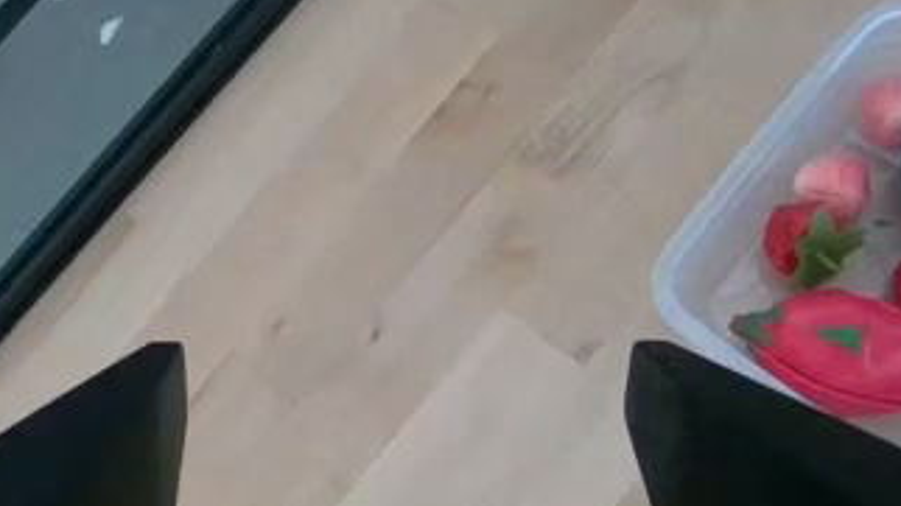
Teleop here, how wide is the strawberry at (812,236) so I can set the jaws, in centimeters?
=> about 3.4 cm
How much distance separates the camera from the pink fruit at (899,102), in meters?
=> about 0.378 m
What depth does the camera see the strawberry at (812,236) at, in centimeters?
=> about 36.3 cm
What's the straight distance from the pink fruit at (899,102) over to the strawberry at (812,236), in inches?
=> about 2.9 in
